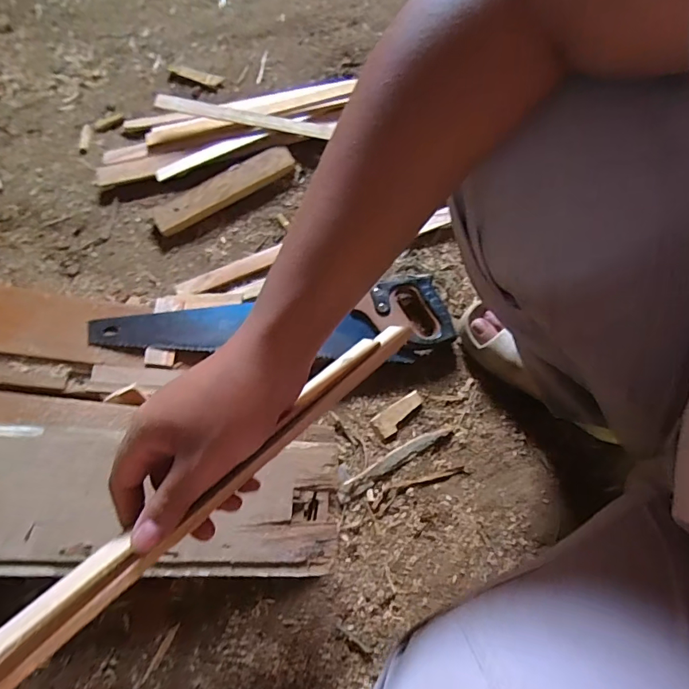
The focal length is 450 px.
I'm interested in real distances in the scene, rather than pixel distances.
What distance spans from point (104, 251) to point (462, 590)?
74.6 cm

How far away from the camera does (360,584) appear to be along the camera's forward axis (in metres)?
0.598

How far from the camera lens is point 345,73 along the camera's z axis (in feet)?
2.797

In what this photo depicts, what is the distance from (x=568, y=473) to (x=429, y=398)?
221 mm

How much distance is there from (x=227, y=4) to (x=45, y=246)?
1.958 feet

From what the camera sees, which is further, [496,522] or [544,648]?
[496,522]

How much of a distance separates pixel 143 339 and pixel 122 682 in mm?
430

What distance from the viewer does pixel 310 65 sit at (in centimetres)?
84.6

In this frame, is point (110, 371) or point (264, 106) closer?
point (110, 371)

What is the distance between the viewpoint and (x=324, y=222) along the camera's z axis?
25.8cm

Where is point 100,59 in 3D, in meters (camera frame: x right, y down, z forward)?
(-0.471, -0.549, 0.864)

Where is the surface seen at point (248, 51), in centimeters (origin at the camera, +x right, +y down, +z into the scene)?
(-18.6, -56.7, 86.8)

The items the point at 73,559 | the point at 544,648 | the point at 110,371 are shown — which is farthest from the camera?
the point at 110,371

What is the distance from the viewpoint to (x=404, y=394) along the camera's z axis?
2.189 ft

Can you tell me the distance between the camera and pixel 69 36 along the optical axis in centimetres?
87.9

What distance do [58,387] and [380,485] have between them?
1.471 ft

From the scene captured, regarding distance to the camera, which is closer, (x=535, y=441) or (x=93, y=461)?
(x=93, y=461)

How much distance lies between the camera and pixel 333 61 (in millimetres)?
856

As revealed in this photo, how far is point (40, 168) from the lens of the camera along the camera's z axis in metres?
0.785

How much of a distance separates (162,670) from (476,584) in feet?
1.357

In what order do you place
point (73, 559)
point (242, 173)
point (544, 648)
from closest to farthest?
point (544, 648) < point (73, 559) < point (242, 173)

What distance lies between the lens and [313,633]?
58.5 centimetres

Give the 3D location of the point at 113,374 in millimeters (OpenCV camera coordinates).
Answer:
(-309, 40, 599)
